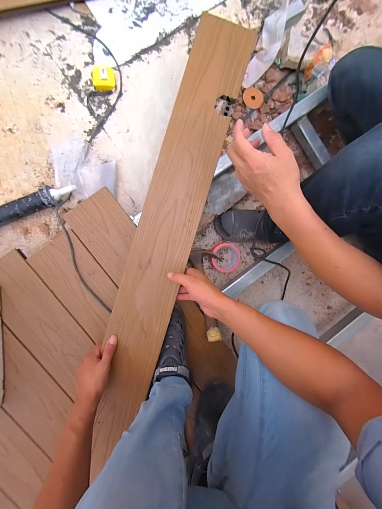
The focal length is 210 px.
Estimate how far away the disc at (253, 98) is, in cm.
70.1
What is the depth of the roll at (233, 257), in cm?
71.2
